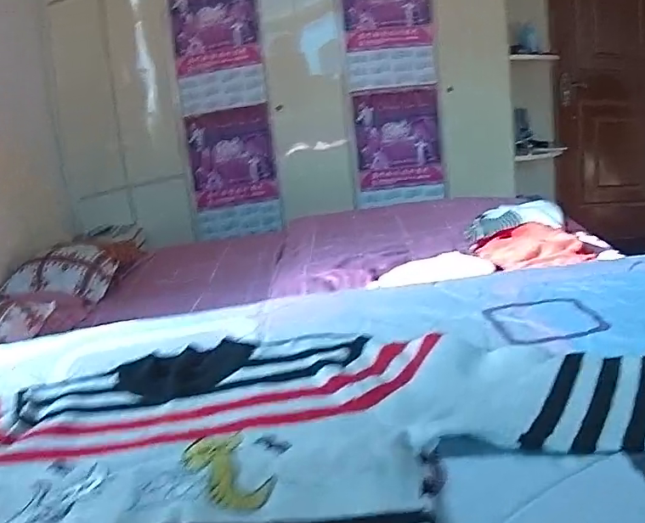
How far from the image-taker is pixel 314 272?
164.9 cm

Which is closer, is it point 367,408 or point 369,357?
point 367,408

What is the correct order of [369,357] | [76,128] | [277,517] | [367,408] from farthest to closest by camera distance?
[76,128] > [369,357] > [367,408] > [277,517]

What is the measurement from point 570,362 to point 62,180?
2742mm

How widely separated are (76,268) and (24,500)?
5.414ft

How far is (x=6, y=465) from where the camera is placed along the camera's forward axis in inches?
19.61

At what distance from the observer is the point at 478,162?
2931 millimetres

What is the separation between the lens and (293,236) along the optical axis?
218.3cm

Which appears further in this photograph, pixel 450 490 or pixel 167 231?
pixel 167 231

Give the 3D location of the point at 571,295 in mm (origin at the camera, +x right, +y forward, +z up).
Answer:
(276, 671, -32)

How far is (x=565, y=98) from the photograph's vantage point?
3.289m

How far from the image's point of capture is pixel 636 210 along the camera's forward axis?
3.457 m

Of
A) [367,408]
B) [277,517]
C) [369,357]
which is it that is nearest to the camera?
[277,517]

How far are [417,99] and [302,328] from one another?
2.342m

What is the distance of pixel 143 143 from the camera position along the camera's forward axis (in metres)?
2.820

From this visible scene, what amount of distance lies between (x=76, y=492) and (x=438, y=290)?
460 millimetres

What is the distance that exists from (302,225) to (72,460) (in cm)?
183.9

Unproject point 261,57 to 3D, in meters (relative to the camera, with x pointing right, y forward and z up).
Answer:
(-0.292, 2.750, 0.922)

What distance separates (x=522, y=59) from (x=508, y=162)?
0.541m

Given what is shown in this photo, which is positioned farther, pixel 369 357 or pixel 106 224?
pixel 106 224

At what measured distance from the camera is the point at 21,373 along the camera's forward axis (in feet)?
2.310

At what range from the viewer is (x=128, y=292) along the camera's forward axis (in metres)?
1.979

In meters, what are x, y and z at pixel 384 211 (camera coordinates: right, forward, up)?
(0.219, 2.290, 0.181)
